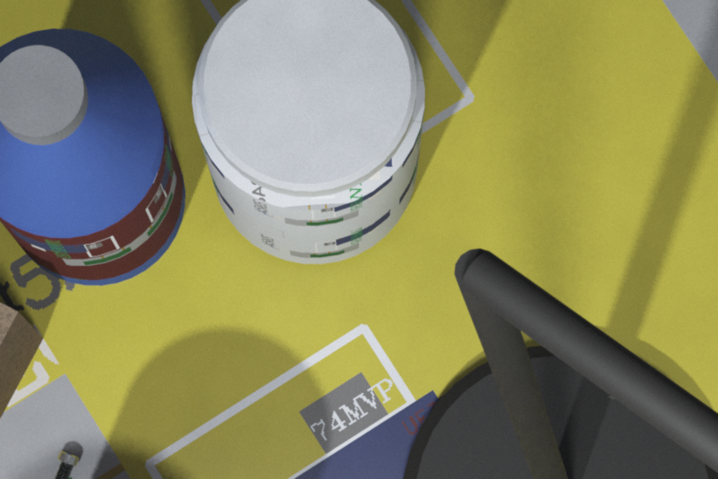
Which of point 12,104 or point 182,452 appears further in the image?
point 182,452

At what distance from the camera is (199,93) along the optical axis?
2.855 feet

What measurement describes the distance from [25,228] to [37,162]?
0.147 ft

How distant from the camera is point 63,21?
1.02m

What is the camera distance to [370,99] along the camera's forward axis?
86.8 centimetres

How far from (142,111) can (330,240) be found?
0.11 m

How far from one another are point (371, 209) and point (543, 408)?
0.444ft

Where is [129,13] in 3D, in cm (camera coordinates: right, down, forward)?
(-9.1, -8.9, 102.2)

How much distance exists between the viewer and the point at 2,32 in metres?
1.02

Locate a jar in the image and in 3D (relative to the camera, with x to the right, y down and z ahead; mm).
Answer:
[310,124], at (-16, -39, 867)

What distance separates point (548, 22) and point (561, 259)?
95 millimetres

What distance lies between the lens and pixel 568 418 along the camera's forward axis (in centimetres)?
97.7

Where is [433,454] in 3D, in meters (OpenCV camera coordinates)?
(0.028, 0.081, 0.975)

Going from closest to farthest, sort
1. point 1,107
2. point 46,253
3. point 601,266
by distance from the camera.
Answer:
point 1,107 → point 46,253 → point 601,266

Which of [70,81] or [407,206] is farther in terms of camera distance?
[407,206]

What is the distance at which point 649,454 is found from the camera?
3.199 ft

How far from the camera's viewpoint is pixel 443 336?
3.283 feet

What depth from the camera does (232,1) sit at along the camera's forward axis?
1.02 meters
